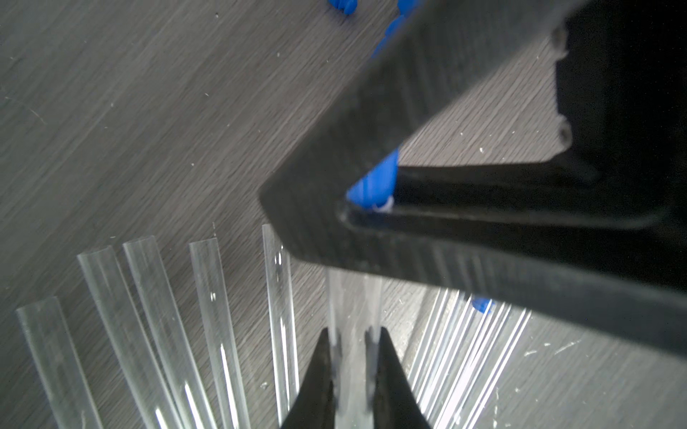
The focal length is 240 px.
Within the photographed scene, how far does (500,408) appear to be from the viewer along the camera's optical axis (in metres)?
0.17

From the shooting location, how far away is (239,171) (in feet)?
0.52

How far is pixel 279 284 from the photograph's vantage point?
15.9cm

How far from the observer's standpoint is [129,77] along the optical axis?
0.15 m

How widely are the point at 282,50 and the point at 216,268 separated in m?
0.14

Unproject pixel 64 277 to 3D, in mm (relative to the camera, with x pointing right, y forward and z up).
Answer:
(-180, 153, -41)

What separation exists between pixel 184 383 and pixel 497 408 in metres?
0.21

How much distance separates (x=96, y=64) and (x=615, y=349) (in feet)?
1.30

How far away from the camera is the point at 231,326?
15.7cm

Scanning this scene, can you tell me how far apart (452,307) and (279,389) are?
5.00 inches

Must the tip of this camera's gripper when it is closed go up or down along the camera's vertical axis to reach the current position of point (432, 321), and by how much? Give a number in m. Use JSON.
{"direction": "down", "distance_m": 0.022}

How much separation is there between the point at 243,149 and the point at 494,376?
22.5 centimetres

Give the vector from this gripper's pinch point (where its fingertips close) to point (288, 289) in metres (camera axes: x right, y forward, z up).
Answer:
(-0.038, 0.064, 0.001)

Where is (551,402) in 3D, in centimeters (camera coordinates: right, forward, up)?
(14.5, 16.9, -12.8)

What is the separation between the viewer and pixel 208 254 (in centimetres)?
15.6

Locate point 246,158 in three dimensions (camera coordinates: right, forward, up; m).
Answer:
(-0.066, 0.158, 0.032)

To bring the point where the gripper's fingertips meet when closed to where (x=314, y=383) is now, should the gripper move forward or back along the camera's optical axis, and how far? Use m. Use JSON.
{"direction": "back", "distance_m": 0.035}

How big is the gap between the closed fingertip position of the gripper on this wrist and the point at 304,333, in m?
0.07

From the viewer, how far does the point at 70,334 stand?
0.15m

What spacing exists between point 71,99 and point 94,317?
13.2 centimetres

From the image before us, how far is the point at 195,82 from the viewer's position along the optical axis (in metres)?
0.16

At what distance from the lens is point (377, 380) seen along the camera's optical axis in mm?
65
